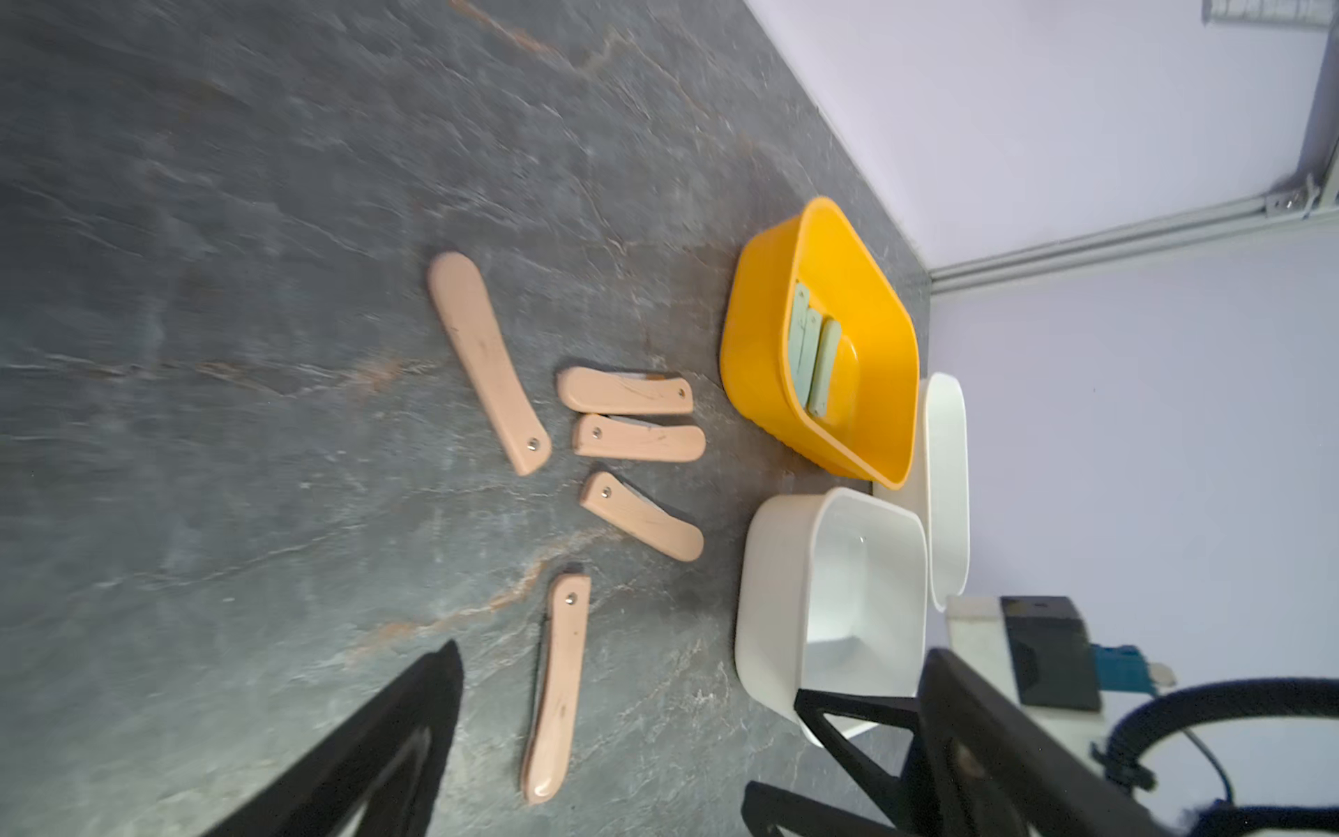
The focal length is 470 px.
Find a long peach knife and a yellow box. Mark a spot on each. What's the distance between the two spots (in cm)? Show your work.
Long peach knife: at (457, 289), depth ≈ 20.7 cm
Yellow box: at (876, 370), depth ≈ 49.3 cm
Difference across the image ≈ 30.6 cm
Depth difference = 49.3 − 20.7 = 28.6 cm
Straight-line distance = √(difference across the image² + depth difference²) = √(30.6² + 28.6²) = 41.9 cm
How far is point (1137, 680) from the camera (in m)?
0.160
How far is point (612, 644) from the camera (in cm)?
27.3
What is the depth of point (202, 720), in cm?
15.4
